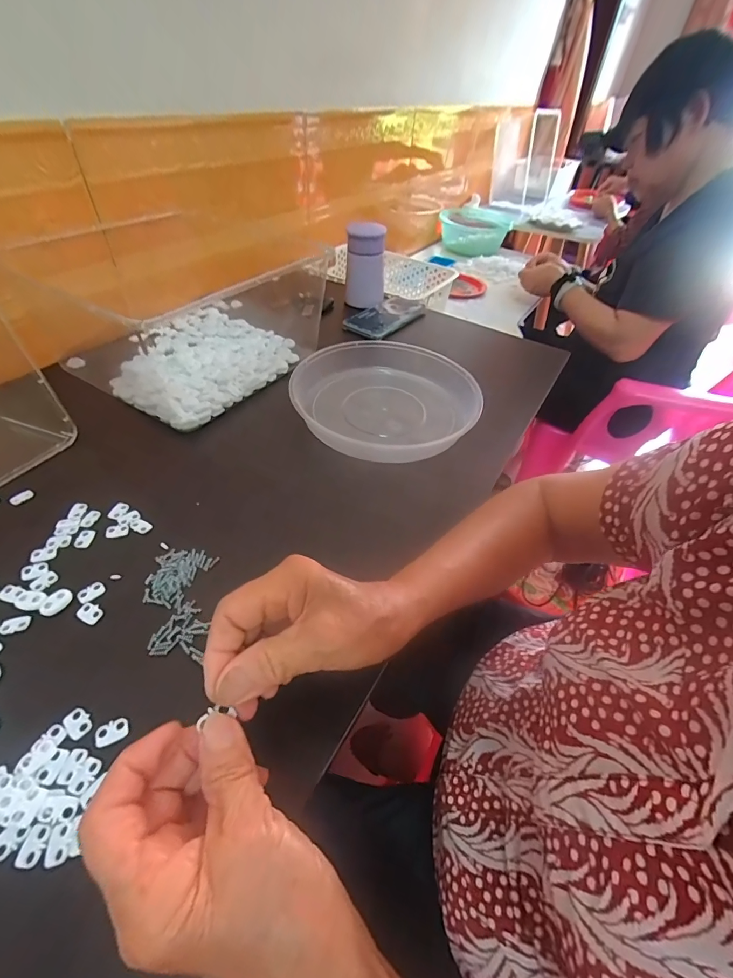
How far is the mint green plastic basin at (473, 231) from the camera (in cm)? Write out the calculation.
Opposite edges: (439, 219), (517, 219)
Actual span ≈ 27.6 cm
Apparent span = 517 − 439 = 78 px
Focal length ≈ 410 px
Distance = focal length × actual span ÷ apparent span = 410 × 27.6 ÷ 78 = 145.1 cm
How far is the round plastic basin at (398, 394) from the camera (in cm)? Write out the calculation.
Opposite edges: (289, 398), (483, 404)
Actual span ≈ 24.8 cm
Apparent span = √((483 − 289)² + (404 − 398)²) = 194 px
Distance = focal length × actual span ÷ apparent span = 410 × 24.8 ÷ 194 = 52.4 cm
